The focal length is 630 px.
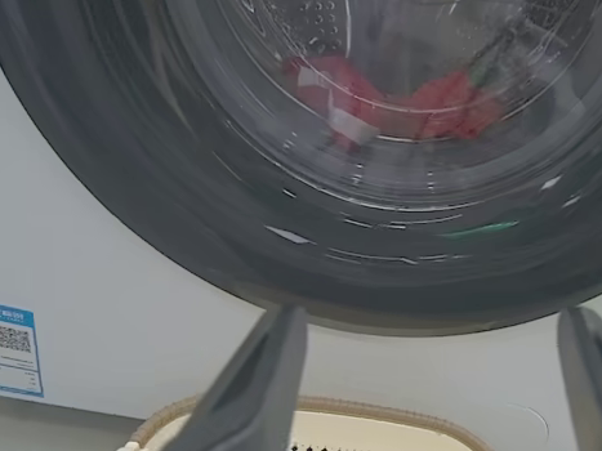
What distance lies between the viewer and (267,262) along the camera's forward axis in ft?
1.38

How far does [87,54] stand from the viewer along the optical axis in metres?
0.38

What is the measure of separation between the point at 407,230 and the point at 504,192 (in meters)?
0.07

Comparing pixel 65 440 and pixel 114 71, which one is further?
pixel 65 440

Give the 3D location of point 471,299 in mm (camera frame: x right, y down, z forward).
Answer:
(113, 51, 409)

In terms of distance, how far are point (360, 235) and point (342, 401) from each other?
14.6 centimetres

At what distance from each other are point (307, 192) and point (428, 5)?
0.480 ft

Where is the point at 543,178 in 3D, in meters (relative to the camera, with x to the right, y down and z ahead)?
(0.157, -0.030, 0.392)

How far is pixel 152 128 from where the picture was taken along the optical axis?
39.7 cm

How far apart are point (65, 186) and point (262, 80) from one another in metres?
0.14

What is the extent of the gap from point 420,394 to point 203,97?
11.68 inches

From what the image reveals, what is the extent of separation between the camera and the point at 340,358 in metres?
0.51

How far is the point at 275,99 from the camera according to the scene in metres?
0.44

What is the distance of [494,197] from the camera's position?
1.335 ft

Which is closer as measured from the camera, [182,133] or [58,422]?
[182,133]

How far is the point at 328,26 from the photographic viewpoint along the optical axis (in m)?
0.43

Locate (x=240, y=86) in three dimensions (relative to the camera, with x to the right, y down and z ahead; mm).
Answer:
(-36, -87, 418)

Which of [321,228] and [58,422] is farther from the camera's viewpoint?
[58,422]

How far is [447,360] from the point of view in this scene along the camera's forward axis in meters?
0.50

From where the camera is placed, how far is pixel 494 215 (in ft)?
1.31

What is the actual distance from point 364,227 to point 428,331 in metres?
0.09
